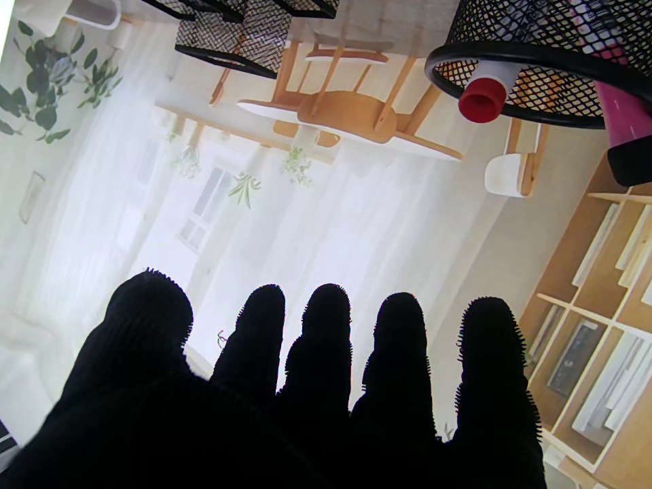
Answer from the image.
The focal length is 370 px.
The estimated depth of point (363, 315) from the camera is 468 mm.
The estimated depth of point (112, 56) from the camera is 887 mm.
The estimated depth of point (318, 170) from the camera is 532 mm.
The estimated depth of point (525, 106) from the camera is 194 mm.
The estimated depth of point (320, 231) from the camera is 515 mm.
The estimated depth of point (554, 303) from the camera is 375 mm.
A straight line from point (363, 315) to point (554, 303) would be 205 mm long.
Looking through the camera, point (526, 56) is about 121 mm away.
